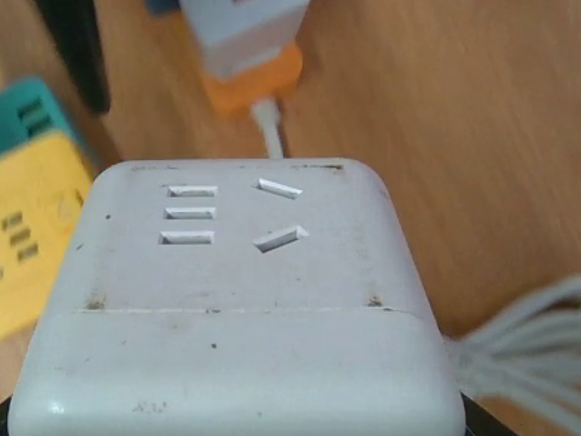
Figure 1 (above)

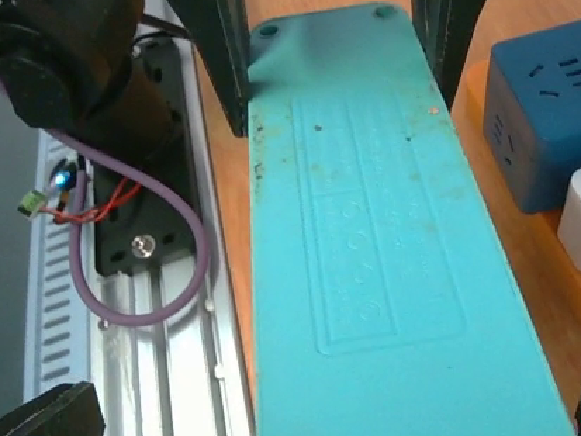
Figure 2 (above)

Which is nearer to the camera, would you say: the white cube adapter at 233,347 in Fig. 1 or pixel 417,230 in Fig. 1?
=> the white cube adapter at 233,347 in Fig. 1
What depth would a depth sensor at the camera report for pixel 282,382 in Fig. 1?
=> roughly 69 mm
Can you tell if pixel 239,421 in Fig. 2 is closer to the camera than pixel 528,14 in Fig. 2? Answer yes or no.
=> yes
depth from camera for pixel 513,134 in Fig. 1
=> roughly 320 mm
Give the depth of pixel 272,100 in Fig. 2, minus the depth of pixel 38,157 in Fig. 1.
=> -58 mm
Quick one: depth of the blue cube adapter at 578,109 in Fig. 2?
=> roughly 211 mm
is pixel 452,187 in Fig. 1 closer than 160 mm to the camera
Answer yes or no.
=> no
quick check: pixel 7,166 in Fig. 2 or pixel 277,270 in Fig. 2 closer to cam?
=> pixel 277,270 in Fig. 2
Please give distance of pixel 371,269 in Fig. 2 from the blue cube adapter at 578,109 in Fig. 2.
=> roughly 154 mm
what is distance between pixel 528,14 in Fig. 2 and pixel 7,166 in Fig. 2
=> roughly 398 mm
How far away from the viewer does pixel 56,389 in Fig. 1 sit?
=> roughly 67 mm
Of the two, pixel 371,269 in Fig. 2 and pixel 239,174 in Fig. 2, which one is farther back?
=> pixel 239,174 in Fig. 2
